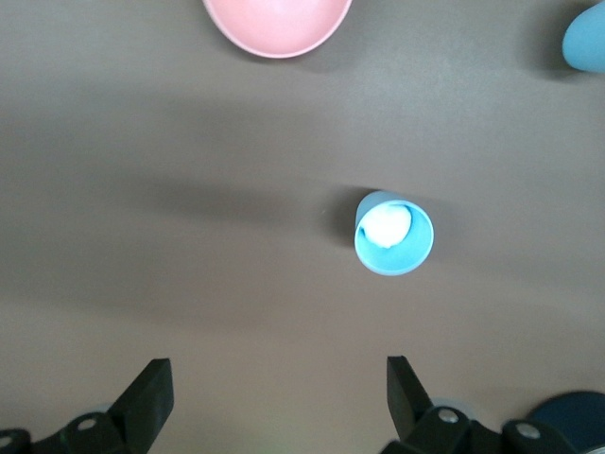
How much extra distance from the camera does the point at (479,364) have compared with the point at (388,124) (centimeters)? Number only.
10.5
